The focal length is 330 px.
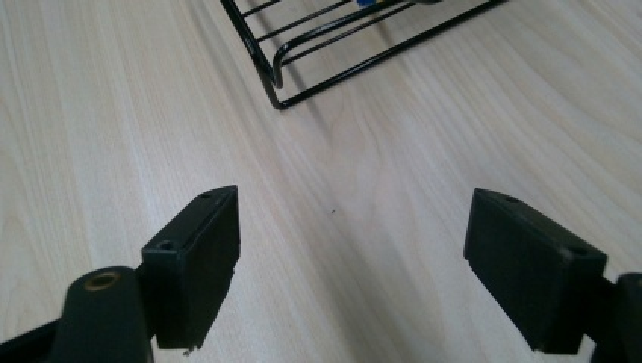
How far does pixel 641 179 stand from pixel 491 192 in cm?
12.0

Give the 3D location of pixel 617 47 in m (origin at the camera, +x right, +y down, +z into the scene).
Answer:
(0.159, -0.072, 0.175)

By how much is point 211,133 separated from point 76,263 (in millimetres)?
93

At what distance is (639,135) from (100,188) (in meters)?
0.274

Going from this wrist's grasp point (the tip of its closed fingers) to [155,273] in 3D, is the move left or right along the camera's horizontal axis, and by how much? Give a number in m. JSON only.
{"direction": "left", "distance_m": 0.041}

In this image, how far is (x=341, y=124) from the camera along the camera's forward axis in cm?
17.4

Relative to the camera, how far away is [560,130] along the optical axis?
16.3cm

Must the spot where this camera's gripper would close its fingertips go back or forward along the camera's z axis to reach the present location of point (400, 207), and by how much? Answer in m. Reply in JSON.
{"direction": "forward", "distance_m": 0.045}

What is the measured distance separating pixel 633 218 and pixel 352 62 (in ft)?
0.505

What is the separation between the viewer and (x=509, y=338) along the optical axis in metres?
0.135

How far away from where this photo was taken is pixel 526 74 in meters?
0.175

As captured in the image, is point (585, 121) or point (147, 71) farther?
point (147, 71)

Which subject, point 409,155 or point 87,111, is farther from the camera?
point 87,111

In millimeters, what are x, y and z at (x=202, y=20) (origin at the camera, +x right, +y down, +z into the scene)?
(-75, -102, 207)

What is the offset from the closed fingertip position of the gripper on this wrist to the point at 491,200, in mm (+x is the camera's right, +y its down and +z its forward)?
(36, -2, -27)

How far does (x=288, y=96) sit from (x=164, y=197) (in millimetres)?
85

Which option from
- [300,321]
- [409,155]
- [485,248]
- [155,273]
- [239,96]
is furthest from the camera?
[239,96]

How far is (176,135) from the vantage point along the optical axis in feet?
0.595

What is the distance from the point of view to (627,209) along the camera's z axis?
0.486 feet

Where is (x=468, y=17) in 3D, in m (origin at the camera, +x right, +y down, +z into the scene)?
(0.086, -0.095, 0.190)

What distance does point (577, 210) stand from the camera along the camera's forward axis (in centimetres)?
15.0

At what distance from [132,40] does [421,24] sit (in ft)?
0.587

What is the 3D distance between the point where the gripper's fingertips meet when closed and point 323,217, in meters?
0.048

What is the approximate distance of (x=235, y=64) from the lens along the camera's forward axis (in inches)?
7.60

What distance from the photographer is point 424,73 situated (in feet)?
0.591

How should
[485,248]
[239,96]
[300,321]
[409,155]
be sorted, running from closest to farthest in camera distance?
[485,248], [300,321], [409,155], [239,96]
